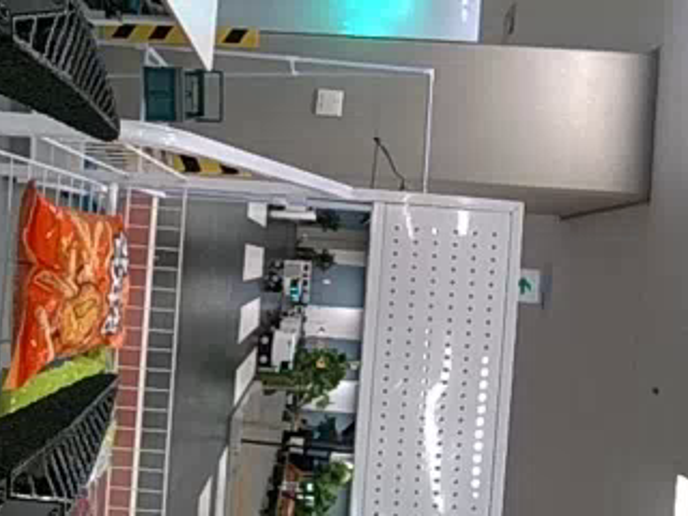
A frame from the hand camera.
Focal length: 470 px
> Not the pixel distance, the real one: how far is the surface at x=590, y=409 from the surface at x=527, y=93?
169.2 centimetres.
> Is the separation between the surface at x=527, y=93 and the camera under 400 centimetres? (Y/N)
Y.
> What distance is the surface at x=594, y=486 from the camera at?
252.1 centimetres.
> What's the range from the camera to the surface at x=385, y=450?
60.7 centimetres.
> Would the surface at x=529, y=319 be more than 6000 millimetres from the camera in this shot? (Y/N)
N.
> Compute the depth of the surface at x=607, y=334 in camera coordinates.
251.0 centimetres.
